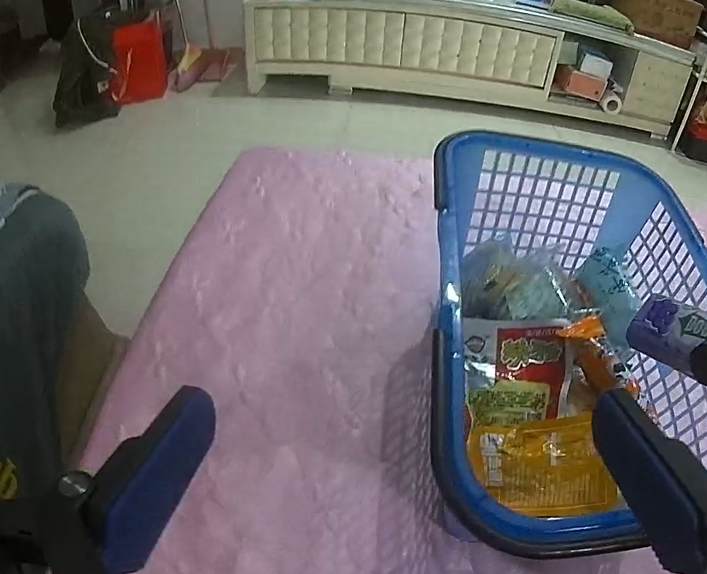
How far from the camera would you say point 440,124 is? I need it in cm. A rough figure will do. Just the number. 144
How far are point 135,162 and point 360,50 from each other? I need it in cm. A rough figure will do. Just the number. 87
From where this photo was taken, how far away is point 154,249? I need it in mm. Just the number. 1037
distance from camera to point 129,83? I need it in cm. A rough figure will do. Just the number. 150
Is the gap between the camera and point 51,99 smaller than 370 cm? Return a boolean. true
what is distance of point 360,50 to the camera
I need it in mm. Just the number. 1423
